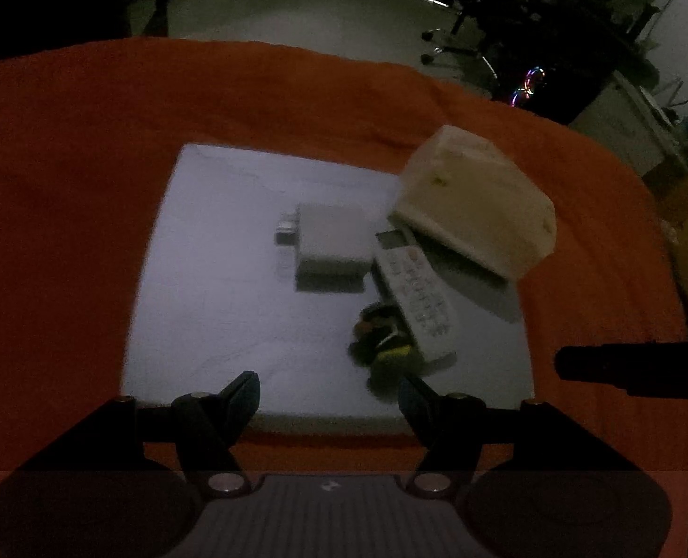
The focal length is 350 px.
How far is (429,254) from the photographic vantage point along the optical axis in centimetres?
32.6

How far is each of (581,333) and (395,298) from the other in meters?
0.288

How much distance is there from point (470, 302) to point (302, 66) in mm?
410

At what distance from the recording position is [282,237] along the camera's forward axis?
0.980 ft

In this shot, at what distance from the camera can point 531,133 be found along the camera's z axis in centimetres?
51.1

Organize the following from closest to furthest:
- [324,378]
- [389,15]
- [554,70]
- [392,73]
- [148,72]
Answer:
[324,378]
[148,72]
[392,73]
[554,70]
[389,15]

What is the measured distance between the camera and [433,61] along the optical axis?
155.9 cm

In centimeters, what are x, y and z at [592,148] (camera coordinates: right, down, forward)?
(55.4, -29.4, 60.0)

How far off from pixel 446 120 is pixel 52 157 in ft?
1.754

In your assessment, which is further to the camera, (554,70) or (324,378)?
(554,70)

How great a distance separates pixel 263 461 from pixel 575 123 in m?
1.400

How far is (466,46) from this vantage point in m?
1.647

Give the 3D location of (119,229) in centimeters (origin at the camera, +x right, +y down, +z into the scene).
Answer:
(-20.7, -4.7, 27.6)

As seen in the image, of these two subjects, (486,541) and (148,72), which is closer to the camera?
(486,541)

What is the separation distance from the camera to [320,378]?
0.252 meters

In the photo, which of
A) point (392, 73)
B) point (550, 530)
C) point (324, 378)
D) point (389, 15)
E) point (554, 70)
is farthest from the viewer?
point (389, 15)

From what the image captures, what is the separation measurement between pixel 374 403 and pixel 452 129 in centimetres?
25.1

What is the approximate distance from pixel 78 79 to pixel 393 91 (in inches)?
18.99

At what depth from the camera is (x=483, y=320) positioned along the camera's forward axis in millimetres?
308

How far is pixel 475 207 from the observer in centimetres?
29.3

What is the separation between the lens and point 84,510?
0.039m

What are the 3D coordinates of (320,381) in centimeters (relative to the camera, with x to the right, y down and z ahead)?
(-1.7, 7.5, 25.1)

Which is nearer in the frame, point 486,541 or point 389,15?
point 486,541
